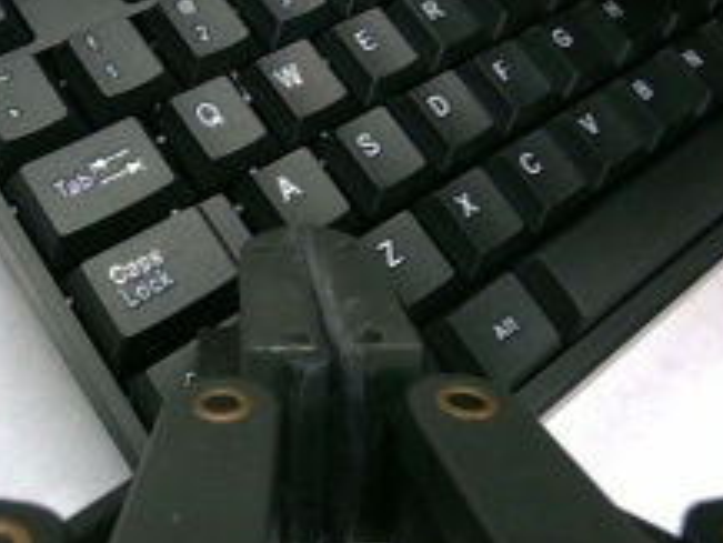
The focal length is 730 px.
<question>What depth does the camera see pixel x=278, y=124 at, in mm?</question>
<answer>131 mm</answer>
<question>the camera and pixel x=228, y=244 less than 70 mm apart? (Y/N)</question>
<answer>N</answer>
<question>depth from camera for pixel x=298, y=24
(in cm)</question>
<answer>14 cm</answer>
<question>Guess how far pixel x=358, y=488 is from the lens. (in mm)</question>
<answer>78 mm</answer>
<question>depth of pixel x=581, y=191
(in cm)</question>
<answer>15 cm</answer>
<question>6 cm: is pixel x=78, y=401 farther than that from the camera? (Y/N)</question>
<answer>Y</answer>
